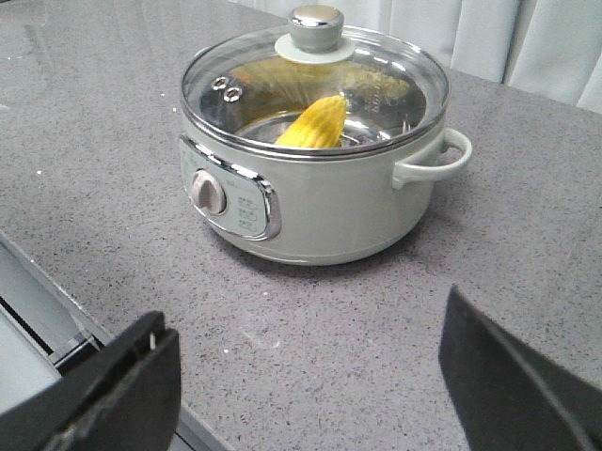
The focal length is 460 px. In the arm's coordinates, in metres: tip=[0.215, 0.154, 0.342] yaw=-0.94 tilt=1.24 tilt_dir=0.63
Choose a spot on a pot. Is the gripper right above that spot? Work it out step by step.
Pot: pixel (297, 206)
Going straight down, the gripper lands: below the picture
Error right in the picture ≈ -0.007 m
Error up in the picture ≈ 0.213 m
Picture right, in the arm's axes = (cos(yaw), sin(yaw)) = (cos(-0.94), sin(-0.94)) = (0.590, -0.808)
Picture up, in the arm's axes = (-sin(yaw), cos(yaw)) = (0.808, 0.590)
Move = error right × picture right + error up × picture up = -0.007 × (0.590, -0.808) + 0.213 × (0.808, 0.590) = (0.168, 0.131) m
Goal = tip + move = (0.215, 0.154) + (0.168, 0.131) = (0.383, 0.285) m
Distance to move = √(0.168² + 0.131²) = 0.213 m
Lined up (within 0.02 m)? 0.213 ≥ 0.02, so no
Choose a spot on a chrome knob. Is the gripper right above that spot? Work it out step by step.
Chrome knob: pixel (208, 194)
Going straight down, the gripper lands: below the picture
Error right in the picture ≈ -0.079 m
Error up in the picture ≈ 0.234 m
Picture right, in the arm's axes = (cos(yaw), sin(yaw)) = (cos(-0.94), sin(-0.94)) = (0.590, -0.808)
Picture up, in the arm's axes = (-sin(yaw), cos(yaw)) = (0.808, 0.590)
Move = error right × picture right + error up × picture up = -0.079 × (0.590, -0.808) + 0.234 × (0.808, 0.590) = (0.142, 0.202) m
Goal = tip + move = (0.215, 0.154) + (0.142, 0.202) = (0.357, 0.356) m
Distance to move = √(0.142² + 0.202²) = 0.247 m
Lined up (within 0.02 m)? 0.247 ≥ 0.02, so no
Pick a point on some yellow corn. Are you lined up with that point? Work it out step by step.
Yellow corn: pixel (316, 129)
Going straight down, the gripper lands: below the picture
Error right in the picture ≈ 0.011 m
Error up in the picture ≈ 0.327 m
Picture right, in the arm's axes = (cos(yaw), sin(yaw)) = (cos(-0.94), sin(-0.94)) = (0.590, -0.808)
Picture up, in the arm's axes = (-sin(yaw), cos(yaw)) = (0.808, 0.590)
Move = error right × picture right + error up × picture up = 0.011 × (0.590, -0.808) + 0.327 × (0.808, 0.590) = (0.271, 0.184) m
Goal = tip + move = (0.215, 0.154) + (0.271, 0.184) = (0.486, 0.338) m
Distance to move = √(0.271² + 0.184²) = 0.328 m
Lined up (within 0.02 m)? 0.328 ≥ 0.02, so no
